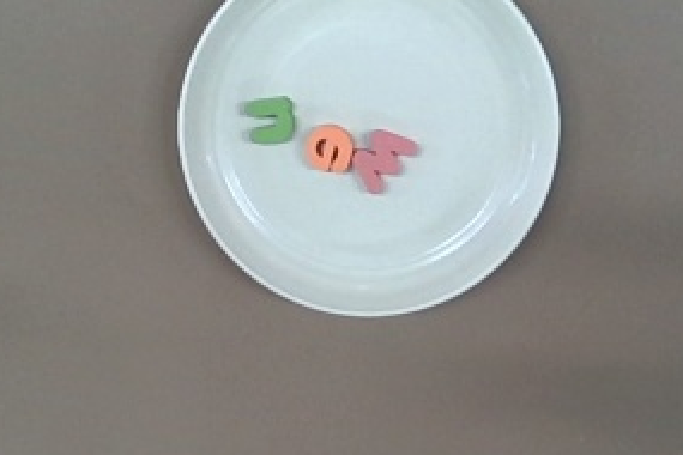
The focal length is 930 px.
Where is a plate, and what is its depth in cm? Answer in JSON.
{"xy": [379, 32], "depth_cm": 48.6}
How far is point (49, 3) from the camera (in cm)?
48.9
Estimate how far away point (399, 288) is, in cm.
51.9
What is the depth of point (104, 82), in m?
0.501
